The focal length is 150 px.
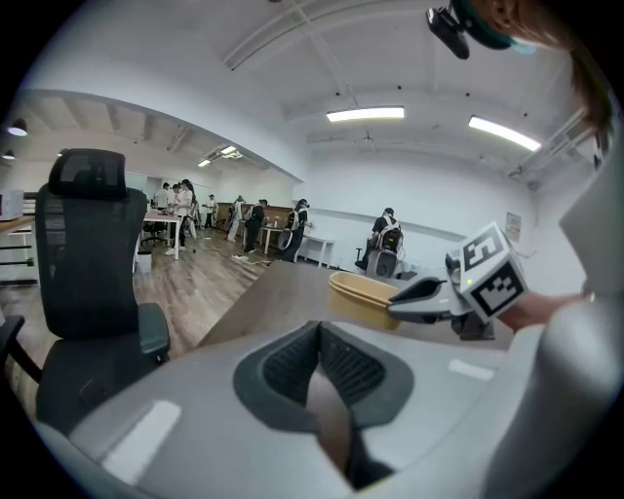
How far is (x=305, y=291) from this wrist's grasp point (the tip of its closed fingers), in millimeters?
379

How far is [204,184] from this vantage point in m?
4.826

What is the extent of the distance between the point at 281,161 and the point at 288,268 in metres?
3.202

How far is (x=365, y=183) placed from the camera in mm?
3224

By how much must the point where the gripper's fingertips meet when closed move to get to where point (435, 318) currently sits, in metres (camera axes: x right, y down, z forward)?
(0.159, 0.042, 0.049)

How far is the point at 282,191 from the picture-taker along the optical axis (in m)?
4.404

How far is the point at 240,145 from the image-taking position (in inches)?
84.87

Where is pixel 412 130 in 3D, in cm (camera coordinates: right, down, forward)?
(202.5, -246.0, 220.3)

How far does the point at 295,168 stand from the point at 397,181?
2459 millimetres

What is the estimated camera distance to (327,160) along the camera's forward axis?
3656mm

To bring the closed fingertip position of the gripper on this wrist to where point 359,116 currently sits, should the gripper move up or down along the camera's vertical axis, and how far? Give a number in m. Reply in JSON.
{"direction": "up", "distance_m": 2.194}

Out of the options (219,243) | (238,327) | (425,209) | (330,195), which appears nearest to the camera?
(238,327)

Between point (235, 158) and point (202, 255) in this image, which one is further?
point (235, 158)

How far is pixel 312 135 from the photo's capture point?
336.6 cm

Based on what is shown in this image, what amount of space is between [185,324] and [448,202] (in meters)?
4.553

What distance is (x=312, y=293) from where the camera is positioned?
1.551ft

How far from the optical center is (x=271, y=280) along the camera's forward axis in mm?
514

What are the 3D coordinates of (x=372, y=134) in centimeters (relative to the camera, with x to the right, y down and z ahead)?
(131.6, -260.7, 270.4)

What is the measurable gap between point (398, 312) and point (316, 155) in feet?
14.915

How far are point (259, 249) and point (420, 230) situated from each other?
172.21 inches

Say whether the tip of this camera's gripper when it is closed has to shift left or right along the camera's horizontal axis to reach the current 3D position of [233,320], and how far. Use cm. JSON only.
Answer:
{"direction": "left", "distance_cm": 17.7}

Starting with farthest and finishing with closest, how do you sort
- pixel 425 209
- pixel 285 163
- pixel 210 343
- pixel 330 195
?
1. pixel 330 195
2. pixel 285 163
3. pixel 425 209
4. pixel 210 343

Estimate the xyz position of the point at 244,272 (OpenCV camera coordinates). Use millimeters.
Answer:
(-1290, 430, 2532)

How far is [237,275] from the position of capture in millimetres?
2330

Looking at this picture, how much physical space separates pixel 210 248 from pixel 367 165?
4486 mm

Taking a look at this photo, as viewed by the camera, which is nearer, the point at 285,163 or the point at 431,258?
the point at 431,258

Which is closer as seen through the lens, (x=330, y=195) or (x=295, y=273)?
(x=295, y=273)
